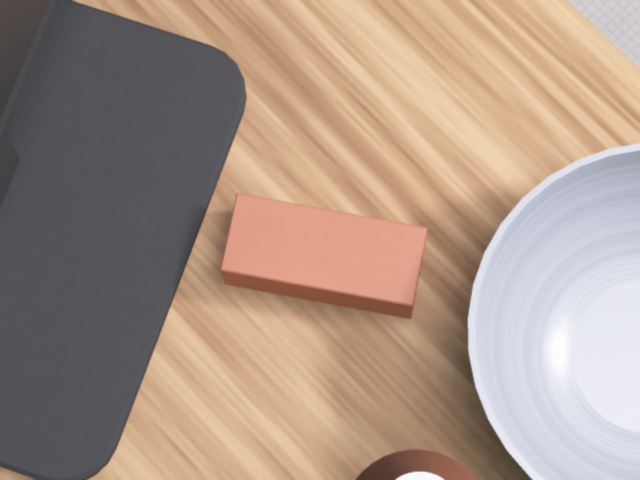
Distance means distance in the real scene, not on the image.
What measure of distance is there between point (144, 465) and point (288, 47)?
0.694 feet

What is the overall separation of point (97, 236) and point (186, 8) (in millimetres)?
123

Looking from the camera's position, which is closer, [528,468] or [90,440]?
[528,468]

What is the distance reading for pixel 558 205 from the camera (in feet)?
2.50

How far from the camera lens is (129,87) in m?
0.81

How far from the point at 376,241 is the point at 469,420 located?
9.3cm

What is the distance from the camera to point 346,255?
0.77m

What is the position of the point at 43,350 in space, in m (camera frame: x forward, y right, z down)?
(0.780, -0.126, 0.051)

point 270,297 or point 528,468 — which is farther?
point 270,297

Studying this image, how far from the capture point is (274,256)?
768 millimetres

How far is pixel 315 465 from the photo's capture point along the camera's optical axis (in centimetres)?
77.4

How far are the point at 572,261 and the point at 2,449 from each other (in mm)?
273

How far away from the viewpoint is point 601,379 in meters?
0.78

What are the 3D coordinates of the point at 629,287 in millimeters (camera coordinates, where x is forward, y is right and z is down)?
(787, 143, 22)

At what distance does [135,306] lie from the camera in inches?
30.89

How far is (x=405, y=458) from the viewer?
65.5 centimetres

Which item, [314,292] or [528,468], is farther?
[314,292]
